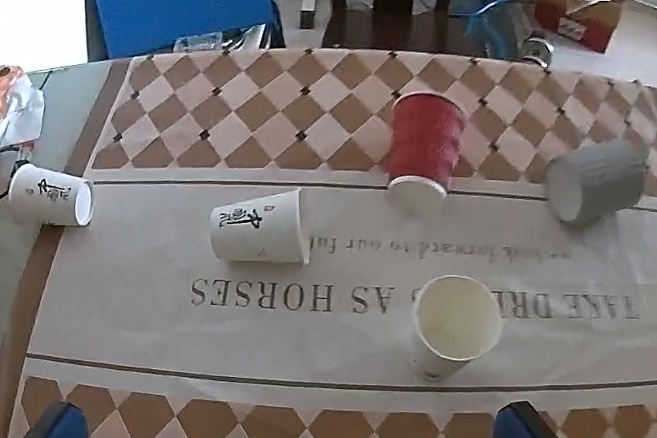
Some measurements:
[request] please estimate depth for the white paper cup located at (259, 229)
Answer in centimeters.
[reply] The camera is 46.5 cm from the white paper cup located at (259, 229).
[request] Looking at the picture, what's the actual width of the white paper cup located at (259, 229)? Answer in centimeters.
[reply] I'd say 6.1 cm.
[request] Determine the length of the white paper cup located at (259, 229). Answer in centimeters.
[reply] I'd say 9.2 cm.
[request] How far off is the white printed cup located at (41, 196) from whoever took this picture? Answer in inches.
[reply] It's 20.1 in away.
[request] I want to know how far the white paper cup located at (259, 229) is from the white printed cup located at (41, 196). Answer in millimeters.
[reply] roughly 261 mm
